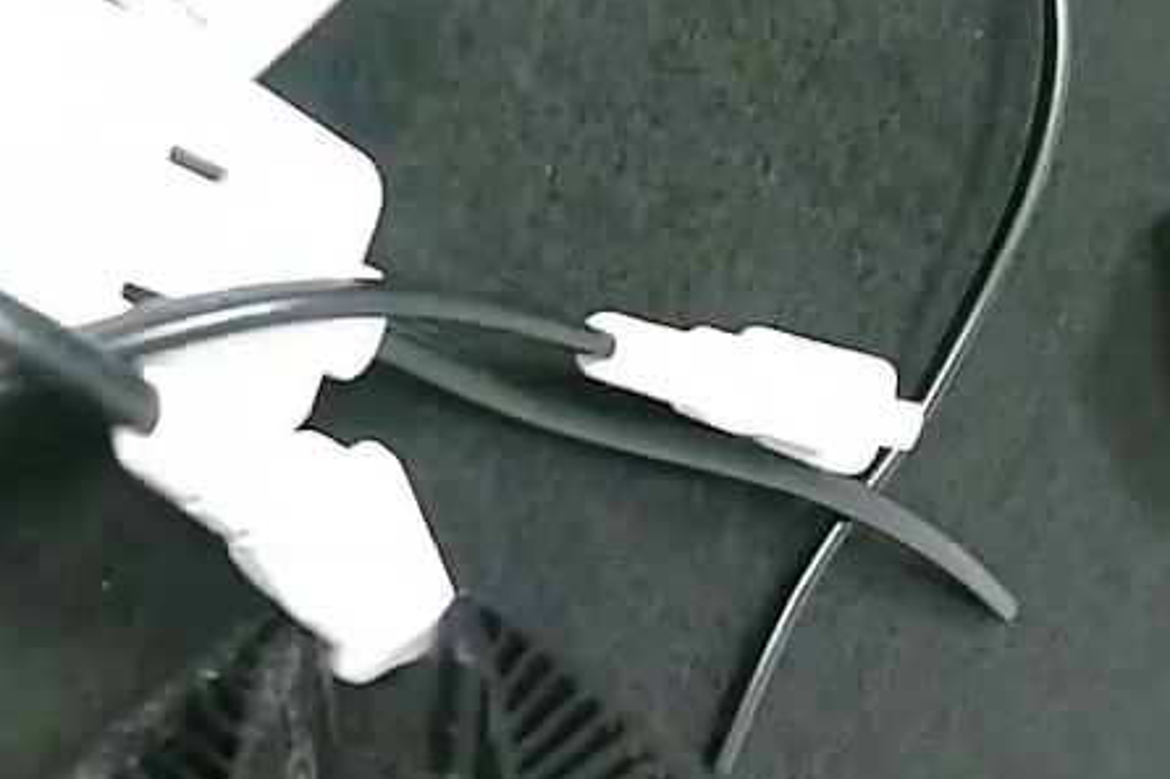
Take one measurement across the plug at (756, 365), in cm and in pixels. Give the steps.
True size ≈ 1.3 cm
Edge pixels: (737, 434), (767, 328)
Apparent size = √((767 − 737)² + (434 − 328)²) = 110 px
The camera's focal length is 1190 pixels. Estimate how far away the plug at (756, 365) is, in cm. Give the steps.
Distance = focal length × true size ÷ apparent size = 1190 × 1.3 ÷ 110 = 14.1 cm
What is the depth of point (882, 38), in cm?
16.3
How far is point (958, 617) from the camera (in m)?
0.193
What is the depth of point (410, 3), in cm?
12.7
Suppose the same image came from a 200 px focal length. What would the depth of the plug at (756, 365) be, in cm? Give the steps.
Distance = focal length × true size ÷ apparent size = 200 × 1.3 ÷ 110 = 2.4 cm
